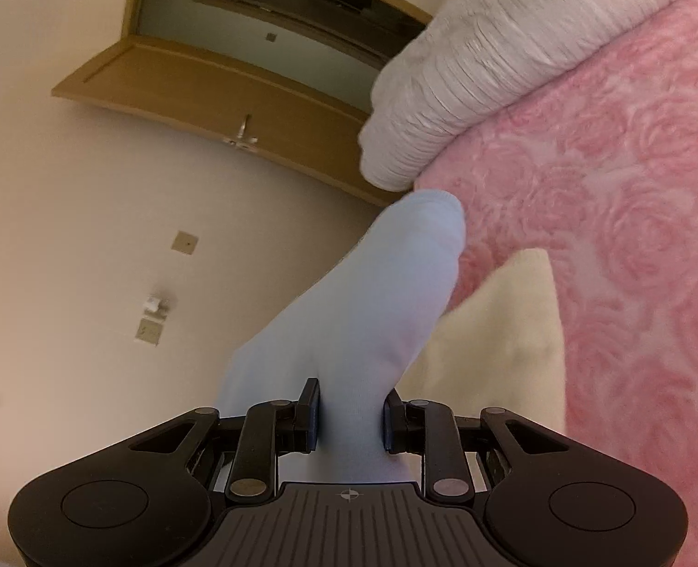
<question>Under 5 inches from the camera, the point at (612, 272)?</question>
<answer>no</answer>
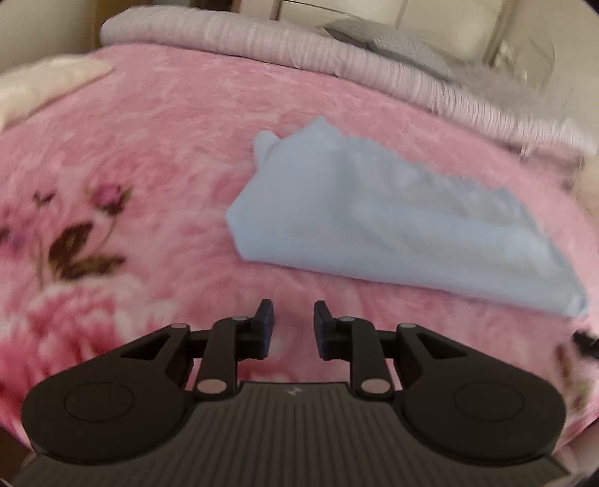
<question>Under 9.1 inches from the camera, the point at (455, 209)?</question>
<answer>no</answer>
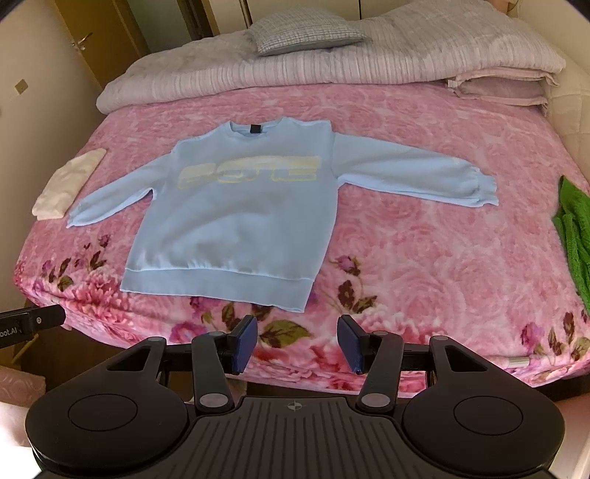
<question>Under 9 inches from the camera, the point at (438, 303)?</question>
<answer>no</answer>
